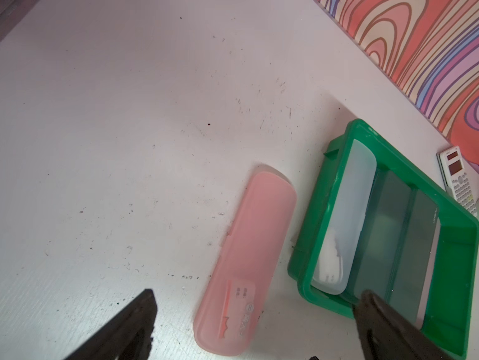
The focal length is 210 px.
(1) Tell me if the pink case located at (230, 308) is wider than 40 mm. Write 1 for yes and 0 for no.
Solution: 1
